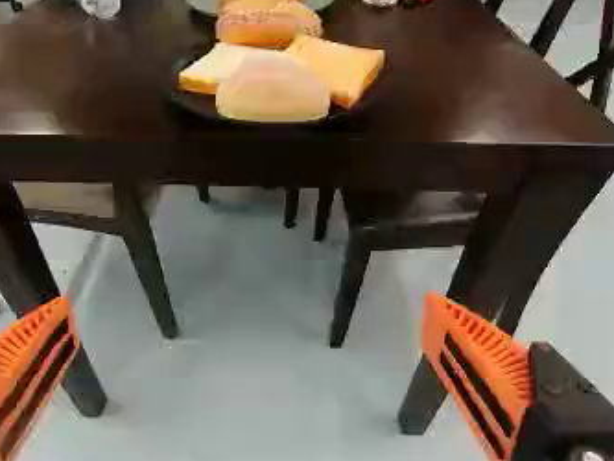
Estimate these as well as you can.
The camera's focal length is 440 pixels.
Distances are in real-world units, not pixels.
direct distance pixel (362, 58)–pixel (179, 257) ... 924mm.
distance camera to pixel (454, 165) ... 498mm.
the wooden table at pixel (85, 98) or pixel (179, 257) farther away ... Pixel (179, 257).
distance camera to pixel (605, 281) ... 1351mm.
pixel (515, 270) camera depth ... 650mm.
